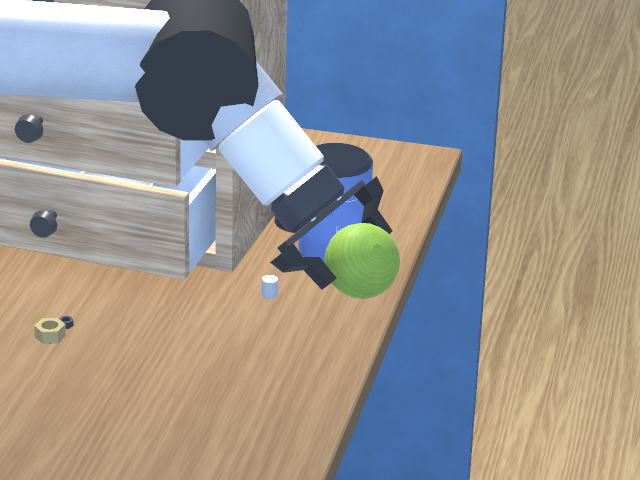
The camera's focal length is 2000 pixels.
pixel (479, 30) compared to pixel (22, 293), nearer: Pixel (22, 293).
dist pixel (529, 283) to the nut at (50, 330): 158 centimetres.
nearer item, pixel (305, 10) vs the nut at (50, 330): The nut at (50, 330).
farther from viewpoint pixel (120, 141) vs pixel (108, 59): Pixel (120, 141).
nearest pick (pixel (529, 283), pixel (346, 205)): Pixel (346, 205).
